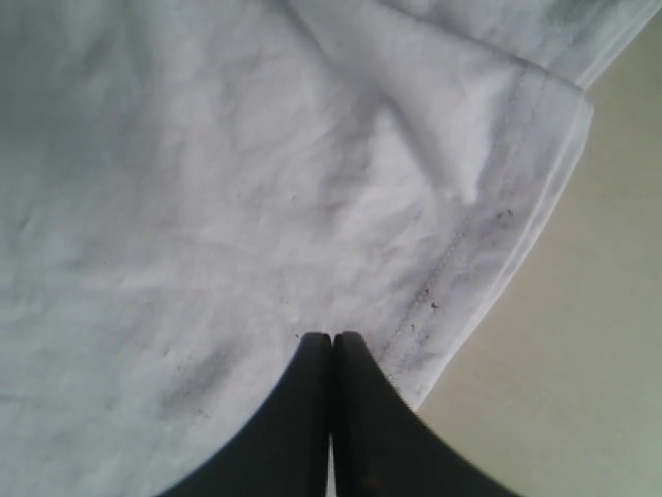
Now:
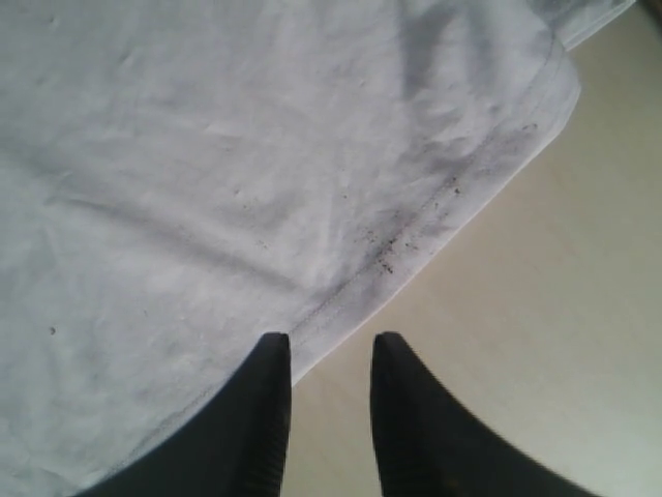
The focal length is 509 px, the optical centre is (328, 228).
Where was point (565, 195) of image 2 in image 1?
out of view
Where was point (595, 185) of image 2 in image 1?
out of view
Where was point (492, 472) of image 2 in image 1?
on the gripper
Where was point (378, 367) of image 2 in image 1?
on the gripper
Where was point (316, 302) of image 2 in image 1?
hidden
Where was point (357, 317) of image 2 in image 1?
hidden
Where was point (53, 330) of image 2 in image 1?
out of view
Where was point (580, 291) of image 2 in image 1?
out of view
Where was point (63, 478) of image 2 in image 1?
out of view
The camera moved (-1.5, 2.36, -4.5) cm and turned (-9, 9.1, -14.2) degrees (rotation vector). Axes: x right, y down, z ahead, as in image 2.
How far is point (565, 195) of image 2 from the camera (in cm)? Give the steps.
Same point in image 1: out of view, so can't triangulate
Estimated depth ≈ 24.6 cm
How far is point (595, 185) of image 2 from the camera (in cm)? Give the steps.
Same point in image 1: out of view, so can't triangulate
Estimated depth ≈ 24.6 cm
